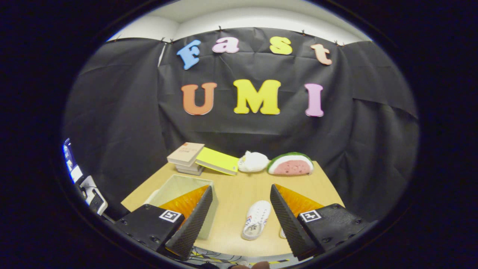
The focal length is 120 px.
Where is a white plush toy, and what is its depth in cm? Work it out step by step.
Position in the image: (253, 163)
Endpoints: (238, 161), (269, 161)
Size in the image = 269 − 238 = 31 px
Real size ≈ 18.8 cm
Distance = focal length × real size ÷ size in the image = 120 × 18.8 ÷ 31 = 72.8 cm
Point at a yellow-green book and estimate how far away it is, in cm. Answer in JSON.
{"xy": [211, 159], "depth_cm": 69.6}
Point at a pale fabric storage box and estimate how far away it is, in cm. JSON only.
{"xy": [180, 184], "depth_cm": 44.1}
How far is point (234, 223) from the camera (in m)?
0.339
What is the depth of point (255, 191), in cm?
53.2
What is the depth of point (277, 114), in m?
0.833
